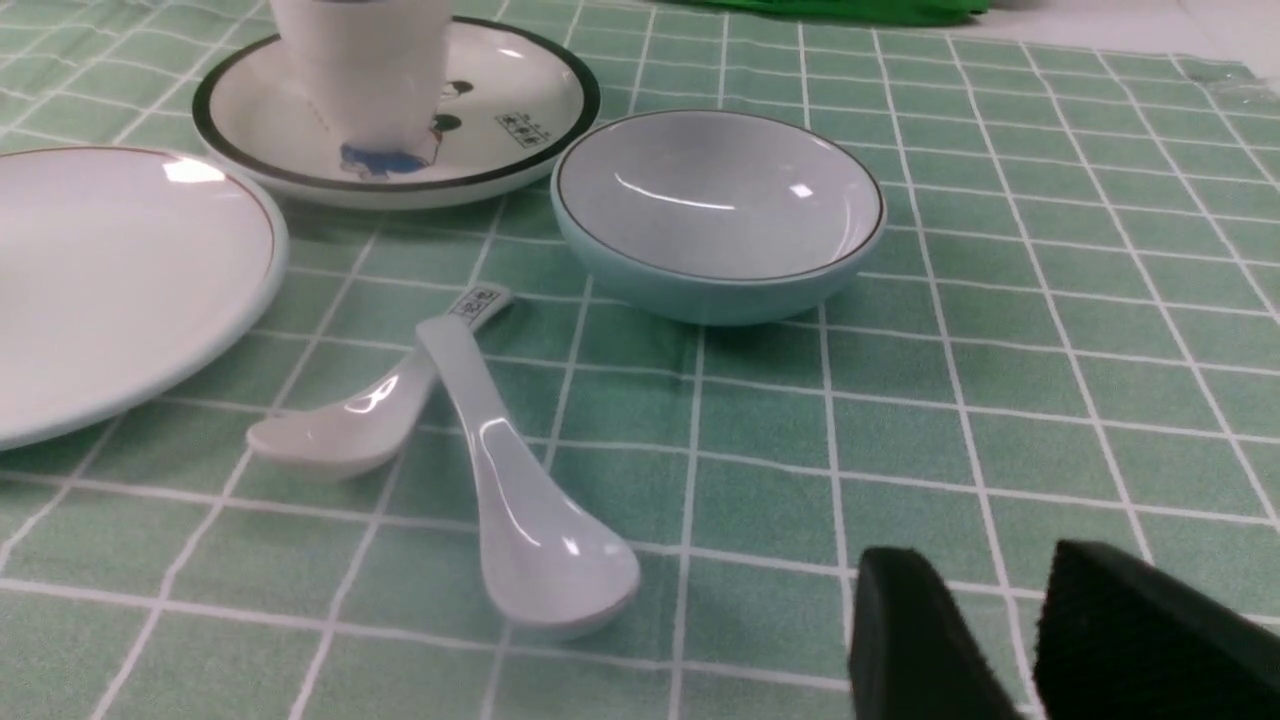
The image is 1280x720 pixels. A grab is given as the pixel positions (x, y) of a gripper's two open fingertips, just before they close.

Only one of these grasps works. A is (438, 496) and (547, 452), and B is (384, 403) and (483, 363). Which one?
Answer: A

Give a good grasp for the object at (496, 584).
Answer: [[433, 508], [561, 456]]

